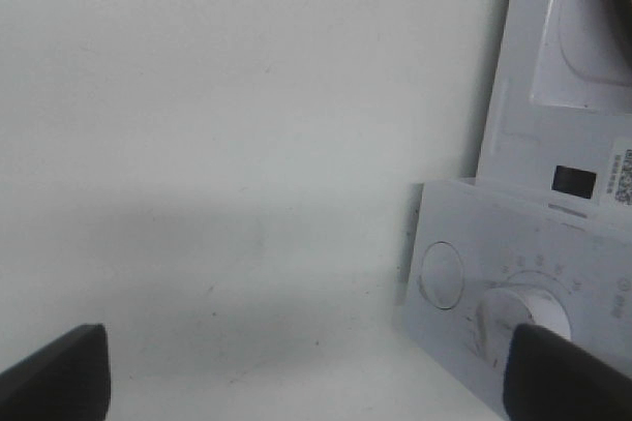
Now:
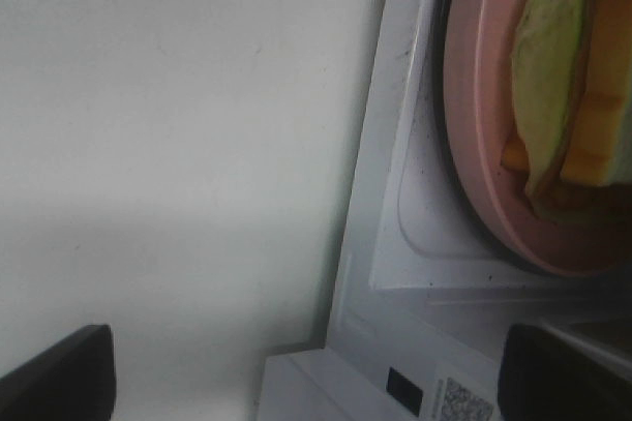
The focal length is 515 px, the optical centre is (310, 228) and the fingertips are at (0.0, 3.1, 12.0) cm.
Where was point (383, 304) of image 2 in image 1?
[545, 112]
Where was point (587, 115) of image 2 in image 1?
out of view
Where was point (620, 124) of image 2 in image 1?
out of view
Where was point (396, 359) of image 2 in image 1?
[563, 156]
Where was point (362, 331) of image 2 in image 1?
[521, 145]
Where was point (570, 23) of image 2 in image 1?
out of view
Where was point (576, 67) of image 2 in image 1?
out of view
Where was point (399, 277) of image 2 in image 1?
[560, 96]
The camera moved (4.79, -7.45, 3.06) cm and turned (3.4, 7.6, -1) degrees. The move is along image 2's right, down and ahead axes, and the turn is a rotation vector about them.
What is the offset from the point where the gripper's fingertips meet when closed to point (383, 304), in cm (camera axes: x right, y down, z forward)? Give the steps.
Same point in image 1: (545, 112)
Lens distortion: small
With the camera's turn undone = (545, 112) rotated by (-3.4, -7.6, 1) degrees = (466, 152)
Parallax in y = 152 − 304 = -152 px
Pixels from centre = 152 − 228 = -76 px
Depth = (focal length × move down − pixels from centre × move ahead) ÷ parallax = (515 × (-7.45) − (-76) × 3.06) ÷ (-152) = (-3836.75 − (-232.56)) ÷ (-152) = -3604.19 ÷ (-152) = 23.7 cm
Right of the camera = (x − centre x) × depth ÷ focal length = (383 − 310) × 23.7 ÷ 515 = 3.4 cm
Down from the camera = (y − centre y) × depth ÷ focal length = (304 − 228) × 23.7 ÷ 515 = 3.5 cm
Offset = (right, down, depth) − fingertips = (3.4, 3.5, 23.7) − (0.0, 3.1, 12.0) = (3.4, 0.4, 11.7) cm
Is that point where the fingertips would close? no
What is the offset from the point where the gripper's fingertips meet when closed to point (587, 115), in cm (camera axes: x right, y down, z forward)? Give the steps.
Same point in image 1: out of view, so can't triangulate
Depth ≈ 24.0 cm
Right of the camera ≈ 12.7 cm
Down from the camera ≈ -5.2 cm
Offset = (right, down, depth) − fingertips = (12.7, -5.2, 24.0) − (0.0, 3.1, 12.0) = (12.7, -8.3, 12.0) cm
Is that point where the fingertips would close? no
